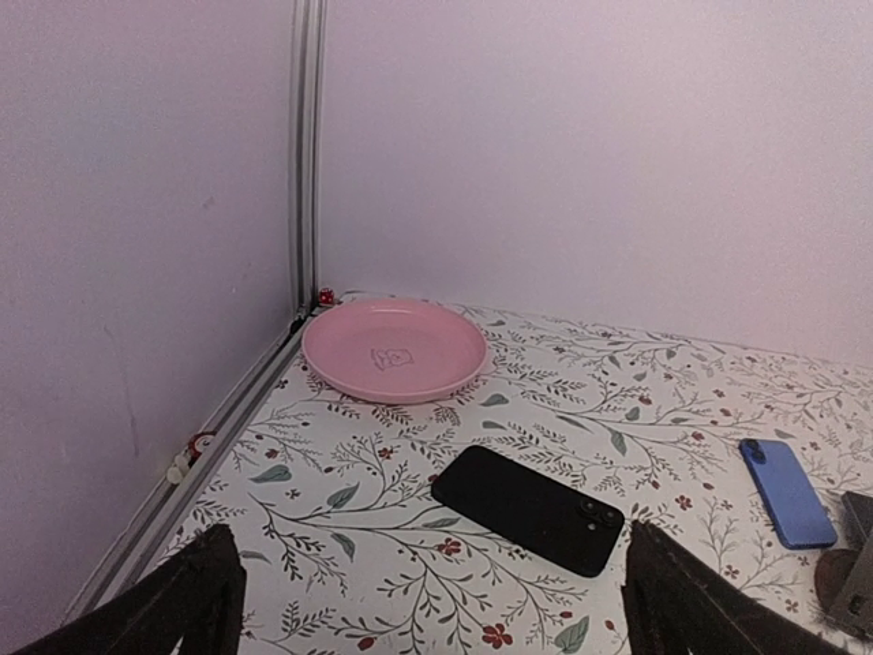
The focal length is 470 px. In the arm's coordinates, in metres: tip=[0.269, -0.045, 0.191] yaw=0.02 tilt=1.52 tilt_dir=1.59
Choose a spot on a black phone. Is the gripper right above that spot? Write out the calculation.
Black phone: pixel (555, 521)
Going straight down, the gripper lands: below the image
Gap right in the image ≈ 0.110 m
Gap up in the image ≈ 0.153 m
Image right, in the arm's axes = (cos(yaw), sin(yaw)) = (cos(0.02), sin(0.02)) = (1.000, 0.020)
Image up, in the arm's axes = (-sin(yaw), cos(yaw)) = (-0.020, 1.000)
Move = gap right × image right + gap up × image up = 0.110 × (1.000, 0.020) + 0.153 × (-0.020, 1.000) = (0.107, 0.155) m
New position = tip + move = (0.269, -0.045) + (0.107, 0.155) = (0.376, 0.110) m
Distance to move = √(0.107² + 0.155²) = 0.188 m
Lined up (within 0.02 m)? 0.188 ≥ 0.02, so no
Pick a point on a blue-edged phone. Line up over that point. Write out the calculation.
Blue-edged phone: pixel (801, 524)
Going straight down, the gripper lands: below the image
Gap right in the image ≈ 0.350 m
Gap up in the image ≈ 0.121 m
Image right, in the arm's axes = (cos(yaw), sin(yaw)) = (cos(0.02), sin(0.02)) = (1.000, 0.020)
Image up, in the arm's axes = (-sin(yaw), cos(yaw)) = (-0.020, 1.000)
Move = gap right × image right + gap up × image up = 0.350 × (1.000, 0.020) + 0.121 × (-0.020, 1.000) = (0.348, 0.128) m
New position = tip + move = (0.269, -0.045) + (0.348, 0.128) = (0.617, 0.083) m
Distance to move = √(0.348² + 0.128²) = 0.371 m
Lined up before moving (within 0.02 m)? 0.371 ≥ 0.02, so no
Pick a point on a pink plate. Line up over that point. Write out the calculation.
Pink plate: pixel (389, 351)
Going straight down, the gripper lands: below the image
Gap right in the image ≈ -0.033 m
Gap up in the image ≈ 0.380 m
Image right, in the arm's axes = (cos(yaw), sin(yaw)) = (cos(0.02), sin(0.02)) = (1.000, 0.020)
Image up, in the arm's axes = (-sin(yaw), cos(yaw)) = (-0.020, 1.000)
Move = gap right × image right + gap up × image up = -0.033 × (1.000, 0.020) + 0.380 × (-0.020, 1.000) = (-0.041, 0.379) m
New position = tip + move = (0.269, -0.045) + (-0.041, 0.379) = (0.228, 0.334) m
Distance to move = √((-0.041)² + 0.379²) = 0.381 m
Lined up before moving (within 0.02 m)? 0.381 ≥ 0.02, so no
